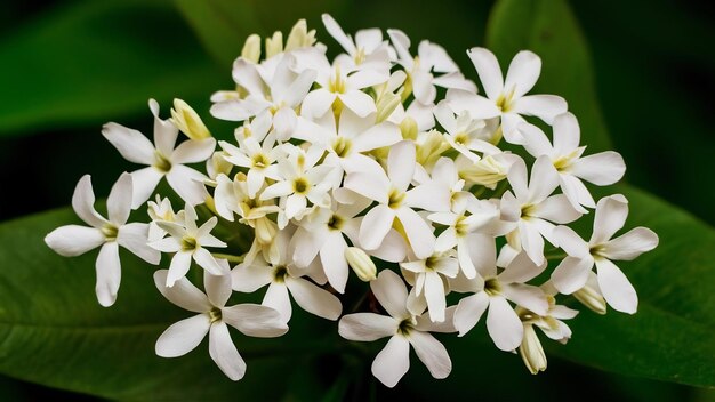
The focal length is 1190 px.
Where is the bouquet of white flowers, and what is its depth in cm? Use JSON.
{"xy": [369, 202], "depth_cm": 24.1}
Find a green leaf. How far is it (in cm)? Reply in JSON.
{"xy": [659, 306], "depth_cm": 28.8}
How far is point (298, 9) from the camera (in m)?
0.34
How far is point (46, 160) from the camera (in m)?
0.37
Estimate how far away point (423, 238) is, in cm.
23.5
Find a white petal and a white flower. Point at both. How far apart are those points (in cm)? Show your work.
White petal: pixel (107, 273), depth ≈ 25.0 cm
White flower: pixel (104, 234), depth ≈ 25.5 cm
Offset across the image ≈ 0.8 cm
Depth offset = 25.5 − 25.0 = 0.5 cm
Distance = √(offset across the image² + depth offset²) = √(0.8² + 0.5²) = 0.9 cm
